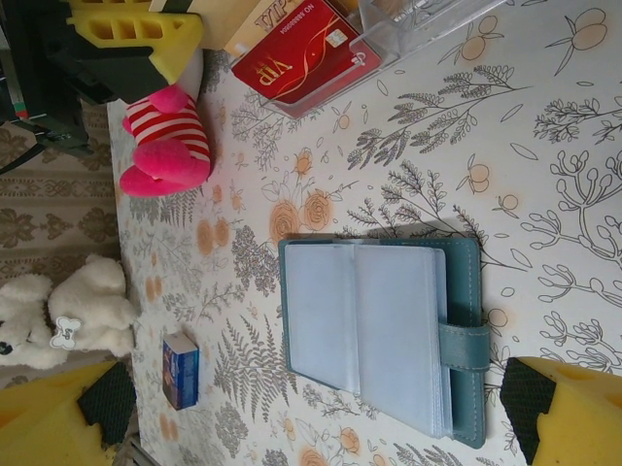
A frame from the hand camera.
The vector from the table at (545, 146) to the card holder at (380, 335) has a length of thirteen centimetres.
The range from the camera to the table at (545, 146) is sixteen centimetres.
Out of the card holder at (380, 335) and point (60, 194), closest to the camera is the card holder at (380, 335).
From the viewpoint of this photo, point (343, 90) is twenty-four centimetres away.
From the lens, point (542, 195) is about sixteen centimetres away.
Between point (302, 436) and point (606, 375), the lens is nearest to point (606, 375).
